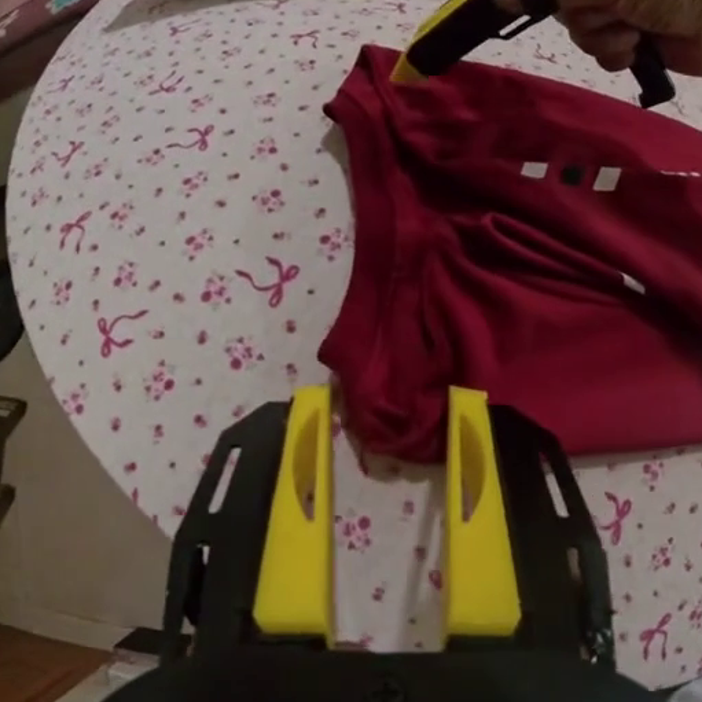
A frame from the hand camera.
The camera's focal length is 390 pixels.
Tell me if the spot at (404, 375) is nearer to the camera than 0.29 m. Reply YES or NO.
YES

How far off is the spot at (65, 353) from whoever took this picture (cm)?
18.0 cm

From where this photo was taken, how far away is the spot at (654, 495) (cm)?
15.2 cm

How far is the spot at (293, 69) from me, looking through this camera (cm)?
23.5 cm

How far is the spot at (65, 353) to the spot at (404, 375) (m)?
0.179 m

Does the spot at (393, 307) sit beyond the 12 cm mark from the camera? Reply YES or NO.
YES

